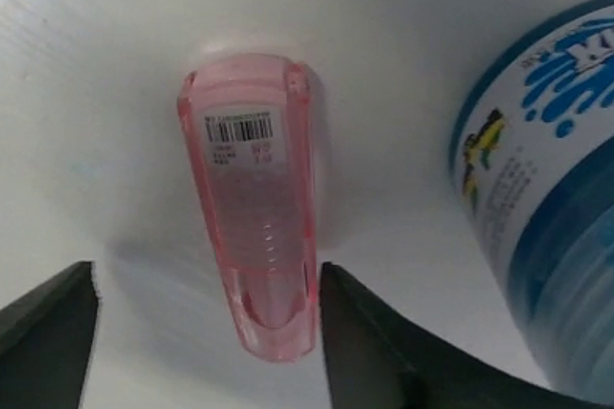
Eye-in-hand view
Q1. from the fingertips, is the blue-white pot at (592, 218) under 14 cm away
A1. Yes

